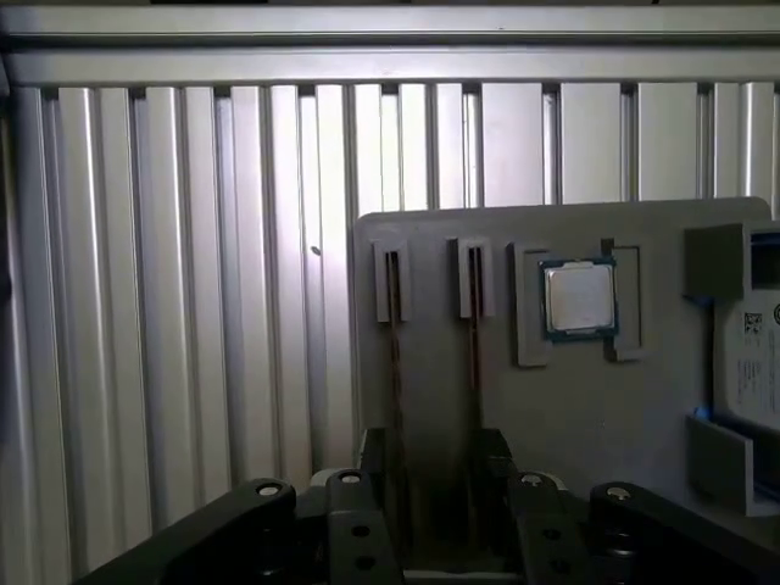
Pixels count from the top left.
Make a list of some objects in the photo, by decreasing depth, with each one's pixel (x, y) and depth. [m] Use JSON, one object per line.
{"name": "gray plastic tray", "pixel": [584, 414], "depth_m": 0.235}
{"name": "silver CPU processor", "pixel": [579, 296], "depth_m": 0.221}

